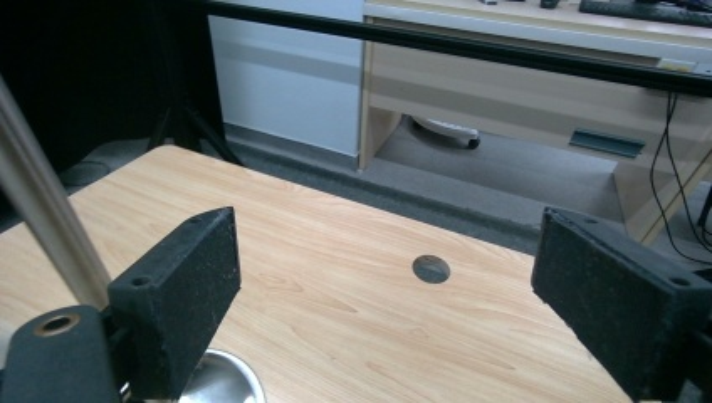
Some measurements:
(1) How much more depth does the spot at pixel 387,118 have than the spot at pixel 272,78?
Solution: 0.256 m
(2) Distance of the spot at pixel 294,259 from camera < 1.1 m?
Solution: Yes
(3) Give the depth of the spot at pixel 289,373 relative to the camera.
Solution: 0.361 m
